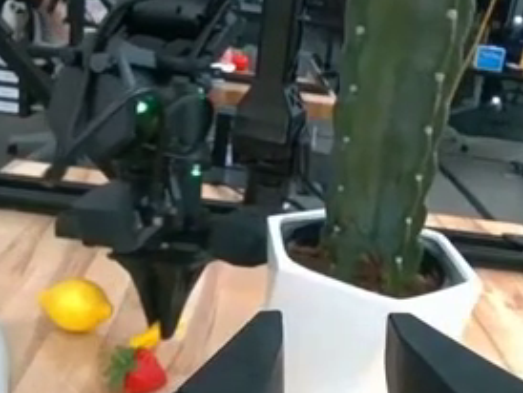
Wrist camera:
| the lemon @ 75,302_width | 44 mm |
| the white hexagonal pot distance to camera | 361 mm |
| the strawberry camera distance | 443 mm |
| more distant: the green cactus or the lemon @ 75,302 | the lemon |
